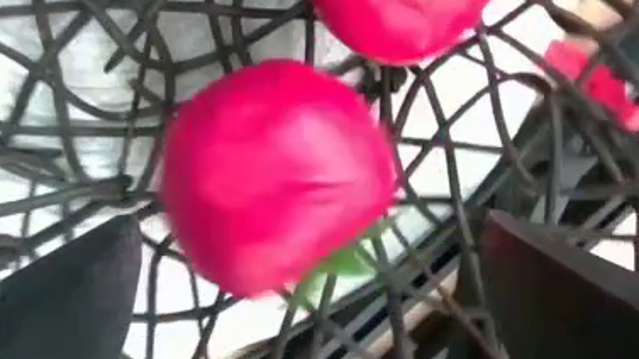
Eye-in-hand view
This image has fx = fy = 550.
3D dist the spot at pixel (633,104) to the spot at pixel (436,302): 12.2 cm
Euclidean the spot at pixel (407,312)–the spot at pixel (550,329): 18.8 cm
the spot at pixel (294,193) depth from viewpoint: 12.6 cm
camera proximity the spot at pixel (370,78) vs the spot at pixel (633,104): the spot at pixel (370,78)
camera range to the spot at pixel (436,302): 27.3 cm
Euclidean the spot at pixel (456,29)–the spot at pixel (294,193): 7.6 cm
